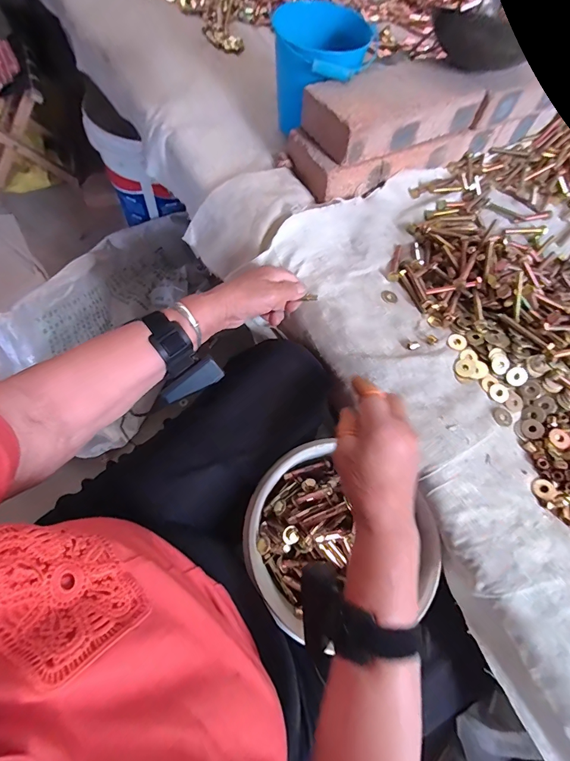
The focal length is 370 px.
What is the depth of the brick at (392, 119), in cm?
51.6
